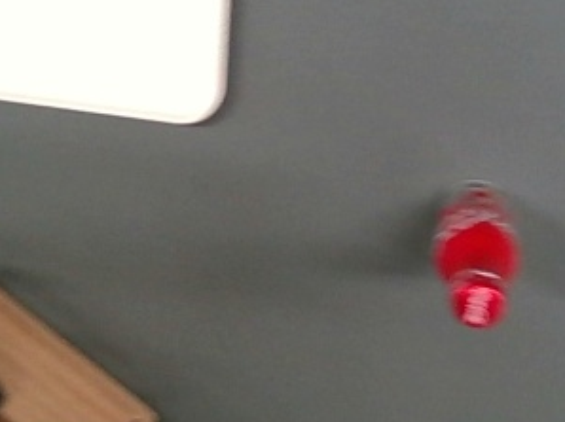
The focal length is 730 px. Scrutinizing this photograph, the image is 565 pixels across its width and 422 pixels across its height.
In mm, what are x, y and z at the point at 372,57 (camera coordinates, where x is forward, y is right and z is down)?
(558, 70, -119)

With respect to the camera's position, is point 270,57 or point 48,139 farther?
point 48,139

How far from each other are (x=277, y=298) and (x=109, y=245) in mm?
157

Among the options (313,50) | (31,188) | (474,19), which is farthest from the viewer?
(31,188)

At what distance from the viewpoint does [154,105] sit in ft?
2.00

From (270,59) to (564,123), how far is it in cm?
23.2

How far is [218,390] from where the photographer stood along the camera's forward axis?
67.3cm

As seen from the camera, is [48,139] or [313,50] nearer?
[313,50]

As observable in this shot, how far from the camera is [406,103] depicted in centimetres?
56.2

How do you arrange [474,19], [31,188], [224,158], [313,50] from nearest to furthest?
[474,19], [313,50], [224,158], [31,188]

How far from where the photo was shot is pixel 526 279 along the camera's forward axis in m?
0.58

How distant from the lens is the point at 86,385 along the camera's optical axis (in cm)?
66.8

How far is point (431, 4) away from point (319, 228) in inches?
7.86

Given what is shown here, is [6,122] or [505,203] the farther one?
[6,122]

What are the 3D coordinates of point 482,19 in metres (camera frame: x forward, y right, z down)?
(0.531, 0.149, -0.143)

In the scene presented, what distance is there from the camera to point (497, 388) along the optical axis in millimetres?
610

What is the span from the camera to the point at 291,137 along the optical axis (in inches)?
23.28

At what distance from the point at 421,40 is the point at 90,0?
0.880 ft

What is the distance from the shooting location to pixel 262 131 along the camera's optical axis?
23.45 inches

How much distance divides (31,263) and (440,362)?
0.38 meters

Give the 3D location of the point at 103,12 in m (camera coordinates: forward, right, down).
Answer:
(0.597, -0.143, -0.161)

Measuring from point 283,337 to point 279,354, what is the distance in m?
0.02

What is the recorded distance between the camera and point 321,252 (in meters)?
0.61
